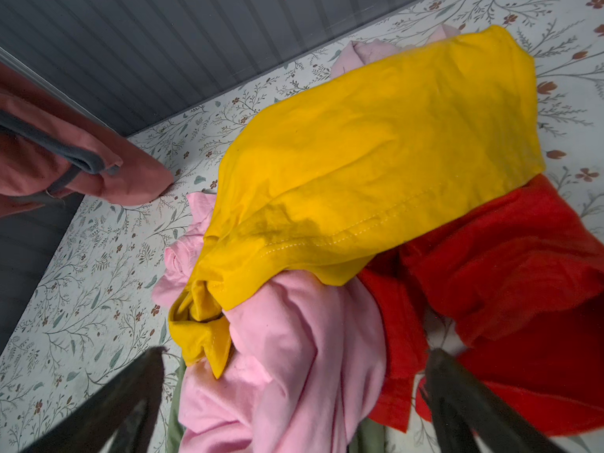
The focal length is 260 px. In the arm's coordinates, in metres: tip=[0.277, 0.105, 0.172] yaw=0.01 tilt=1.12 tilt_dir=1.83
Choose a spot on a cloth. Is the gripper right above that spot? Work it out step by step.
Cloth: pixel (548, 304)
Spot straight below the gripper: (359, 377)
Offset right in the picture ≈ 0.097 m
Offset up in the picture ≈ 0.023 m
Picture right, in the arm's axes = (cos(yaw), sin(yaw)) = (cos(0.01), sin(0.01)) = (1.000, 0.010)
Picture up, in the arm's axes = (-sin(yaw), cos(yaw)) = (-0.010, 1.000)
Move = offset right × picture right + offset up × picture up = 0.097 × (1.000, 0.010) + 0.023 × (-0.010, 1.000) = (0.097, 0.024) m
Goal = tip + move = (0.277, 0.105) + (0.097, 0.024) = (0.374, 0.129) m
Length of the move = √(0.097² + 0.024²) = 0.100 m
Lined up (within 0.02 m)? 0.100 ≥ 0.02, so no
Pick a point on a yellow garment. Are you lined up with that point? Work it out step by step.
Yellow garment: pixel (375, 156)
Spot straight below the gripper: (359, 377)
Offset right in the picture ≈ 0.040 m
Offset up in the picture ≈ 0.110 m
Picture right, in the arm's axes = (cos(yaw), sin(yaw)) = (cos(0.01), sin(0.01)) = (1.000, 0.010)
Picture up, in the arm's axes = (-sin(yaw), cos(yaw)) = (-0.010, 1.000)
Move = offset right × picture right + offset up × picture up = 0.040 × (1.000, 0.010) + 0.110 × (-0.010, 1.000) = (0.039, 0.110) m
Goal = tip + move = (0.277, 0.105) + (0.039, 0.110) = (0.316, 0.215) m
Length of the move = √(0.039² + 0.110²) = 0.117 m
Lined up (within 0.02 m)? 0.117 ≥ 0.02, so no
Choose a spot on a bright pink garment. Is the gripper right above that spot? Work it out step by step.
Bright pink garment: pixel (291, 398)
Spot straight below the gripper: (359, 377)
Offset right in the picture ≈ -0.026 m
Offset up in the picture ≈ -0.010 m
Picture right, in the arm's axes = (cos(yaw), sin(yaw)) = (cos(0.01), sin(0.01)) = (1.000, 0.010)
Picture up, in the arm's axes = (-sin(yaw), cos(yaw)) = (-0.010, 1.000)
Move = offset right × picture right + offset up × picture up = -0.026 × (1.000, 0.010) + (-0.010) × (-0.010, 1.000) = (-0.026, -0.010) m
Goal = tip + move = (0.277, 0.105) + (-0.026, -0.010) = (0.251, 0.095) m
Length of the move = √((-0.026)² + (-0.010)²) = 0.028 m
Lined up (within 0.02 m)? 0.028 ≥ 0.02, so no
